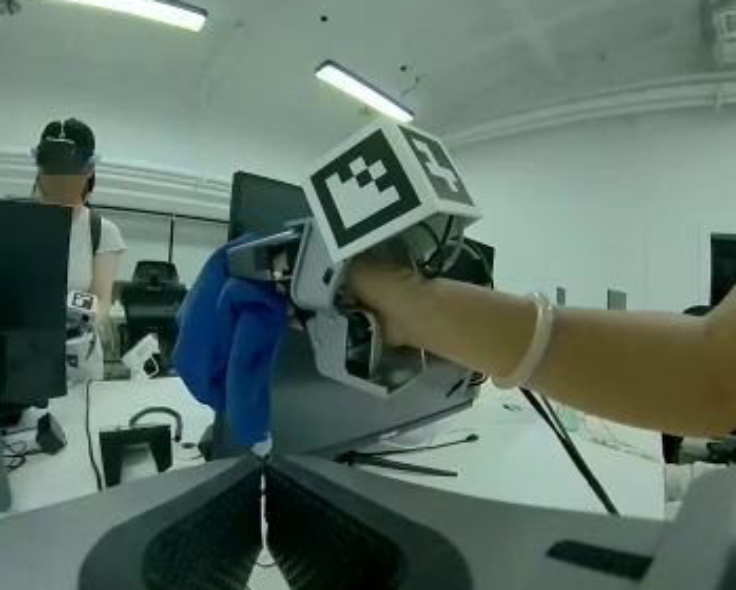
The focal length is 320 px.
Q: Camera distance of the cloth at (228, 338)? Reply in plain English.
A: Roughly 25 centimeters from the viewpoint.
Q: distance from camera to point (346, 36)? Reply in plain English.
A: It's about 257 centimeters away.
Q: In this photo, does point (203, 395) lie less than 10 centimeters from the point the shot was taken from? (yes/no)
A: No.
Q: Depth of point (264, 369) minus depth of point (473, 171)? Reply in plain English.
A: Looks like -339 centimeters.
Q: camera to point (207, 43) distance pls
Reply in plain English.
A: Point (207, 43) sits about 221 centimeters away.
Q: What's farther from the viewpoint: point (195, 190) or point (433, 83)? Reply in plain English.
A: Probably point (433, 83).
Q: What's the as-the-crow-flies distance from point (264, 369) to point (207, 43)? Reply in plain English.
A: I'd say 333 centimeters.
